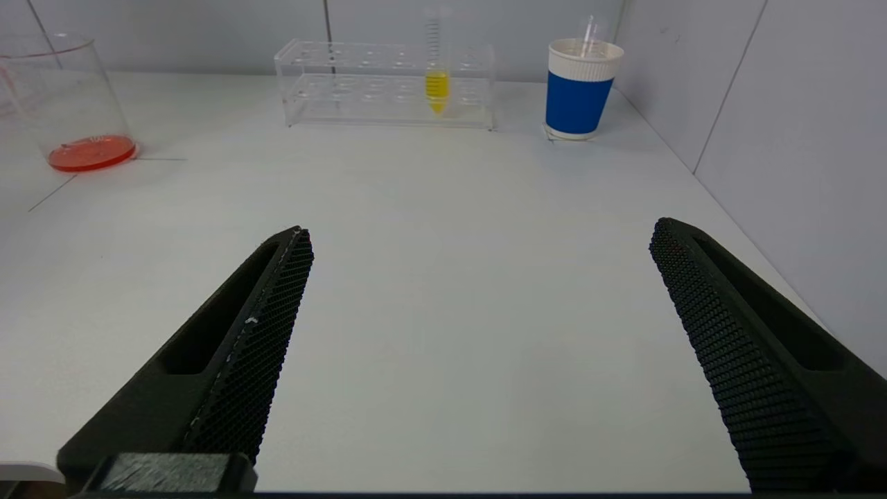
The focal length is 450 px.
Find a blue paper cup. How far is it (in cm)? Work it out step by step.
Position in the image: (580, 75)
Edges: (580, 139), (586, 57)
Span in the image = sqrt((586 - 580)^2 + (139 - 57)^2) = 82 px
Actual span: about 8.9 cm
Distance = focal length * actual span / span in the image = 450 * 8.9 / 82 = 48.8 cm
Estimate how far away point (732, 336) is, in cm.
8.9
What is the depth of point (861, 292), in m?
0.267
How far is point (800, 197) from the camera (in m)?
0.313
